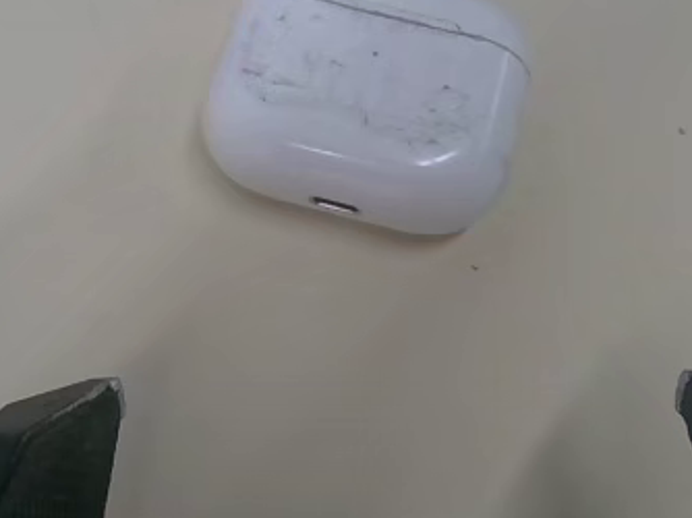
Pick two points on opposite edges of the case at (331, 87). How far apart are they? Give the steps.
Physical span: about 4.8 cm
Edge pixels: (220, 60), (516, 134)
Span in pixels = sqrt((516 - 220)^2 + (134 - 60)^2) = 305 px
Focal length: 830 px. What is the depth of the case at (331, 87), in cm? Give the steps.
Depth = focal length * physical span / span in pixels = 830 * 4.8 / 305 = 13.1 cm
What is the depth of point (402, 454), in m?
0.130
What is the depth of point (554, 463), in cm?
13.1
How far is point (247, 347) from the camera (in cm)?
13.5
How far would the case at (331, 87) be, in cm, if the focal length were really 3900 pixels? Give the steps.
Depth = focal length * physical span / span in pixels = 3900 * 4.8 / 305 = 61.4 cm
